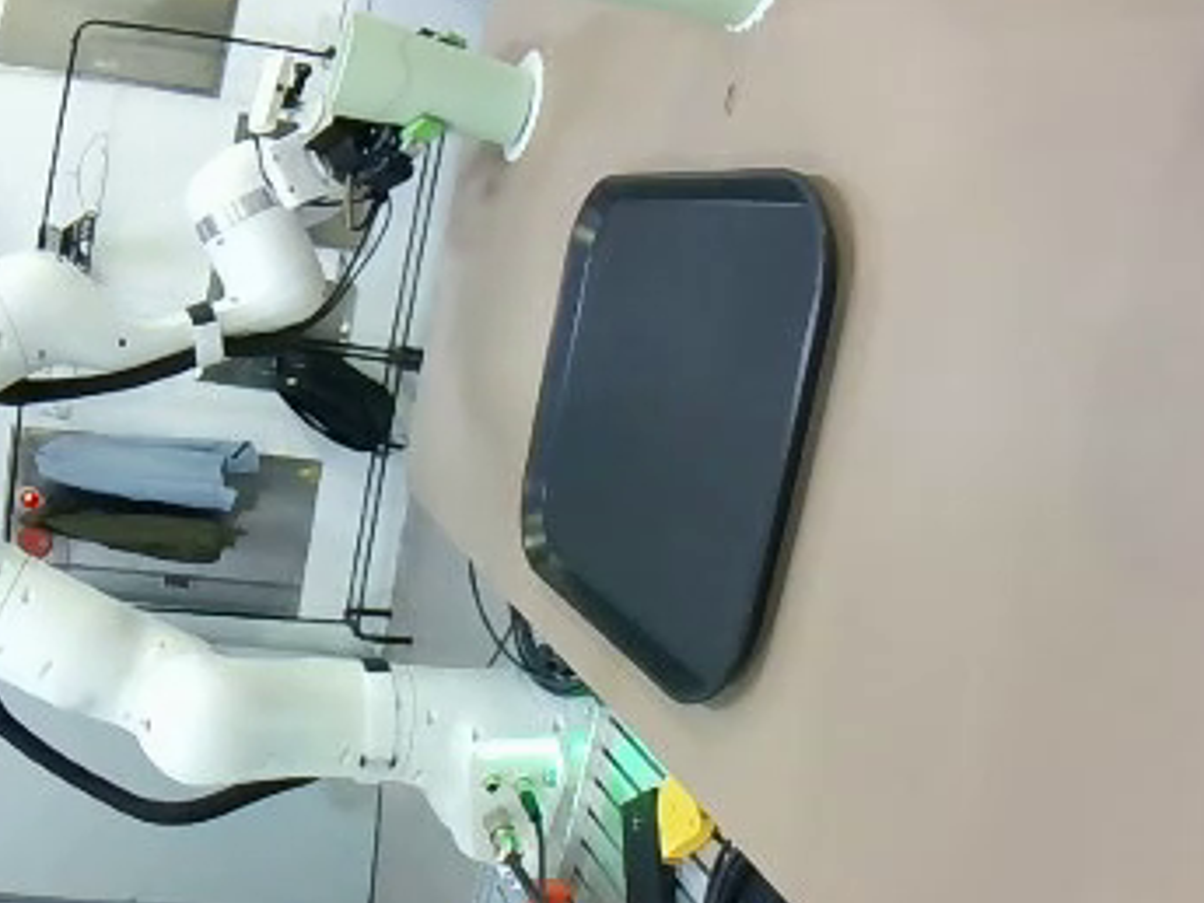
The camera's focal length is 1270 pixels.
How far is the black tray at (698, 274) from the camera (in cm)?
69.3
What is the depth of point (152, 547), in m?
4.20
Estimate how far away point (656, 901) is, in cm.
94.6
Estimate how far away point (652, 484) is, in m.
0.71
